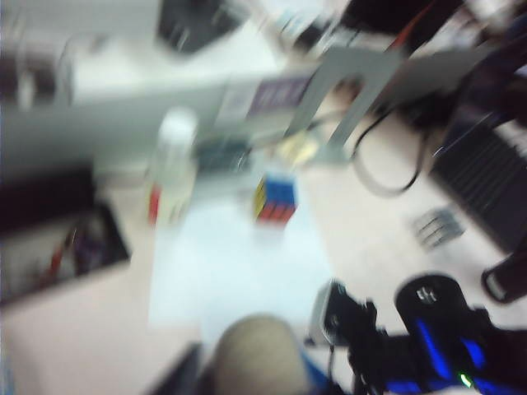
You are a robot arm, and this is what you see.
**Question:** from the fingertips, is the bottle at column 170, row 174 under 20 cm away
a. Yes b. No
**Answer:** b.

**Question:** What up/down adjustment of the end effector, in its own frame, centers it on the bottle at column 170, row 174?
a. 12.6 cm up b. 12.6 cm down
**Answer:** b.

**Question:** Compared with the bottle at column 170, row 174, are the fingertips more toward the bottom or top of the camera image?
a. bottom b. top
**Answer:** a.

